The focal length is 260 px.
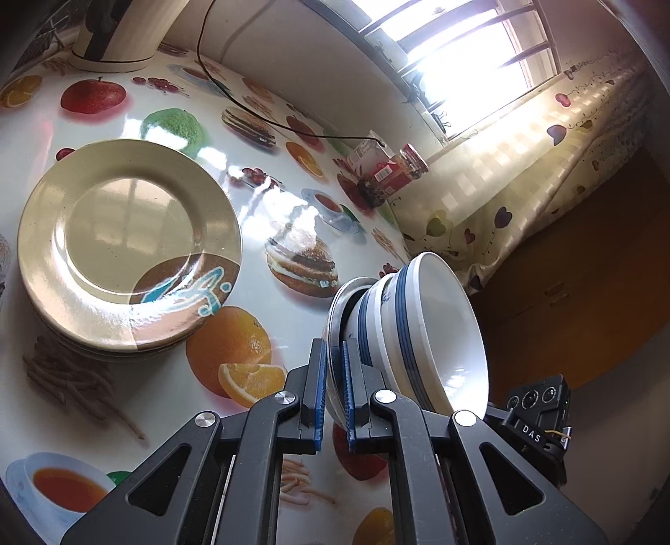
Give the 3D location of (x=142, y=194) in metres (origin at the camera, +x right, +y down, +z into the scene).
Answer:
(-0.125, -0.057, 0.128)

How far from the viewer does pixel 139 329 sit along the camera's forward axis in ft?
0.303

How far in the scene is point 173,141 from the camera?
0.188 metres

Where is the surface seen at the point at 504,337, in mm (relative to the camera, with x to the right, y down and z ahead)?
(697, 229, 859)

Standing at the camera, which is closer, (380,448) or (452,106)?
(380,448)

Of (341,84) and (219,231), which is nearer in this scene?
(219,231)

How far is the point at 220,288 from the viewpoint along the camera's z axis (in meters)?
0.135

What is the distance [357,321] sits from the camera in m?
0.130

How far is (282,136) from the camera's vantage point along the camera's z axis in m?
0.362

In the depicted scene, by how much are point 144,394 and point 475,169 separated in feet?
2.353

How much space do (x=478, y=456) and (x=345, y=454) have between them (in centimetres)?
16.8

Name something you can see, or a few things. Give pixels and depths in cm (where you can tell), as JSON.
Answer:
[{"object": "nested bowls", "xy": [423, 331]}, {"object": "fruit-print table", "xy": [293, 201], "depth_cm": 29.5}, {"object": "shallow metal dish", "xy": [337, 310], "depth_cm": 13.9}]

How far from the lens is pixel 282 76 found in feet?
1.343

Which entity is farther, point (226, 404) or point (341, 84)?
point (341, 84)

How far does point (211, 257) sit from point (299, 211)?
17.1 cm

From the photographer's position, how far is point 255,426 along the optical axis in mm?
65

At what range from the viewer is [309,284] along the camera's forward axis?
0.817ft

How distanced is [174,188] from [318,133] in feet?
1.453
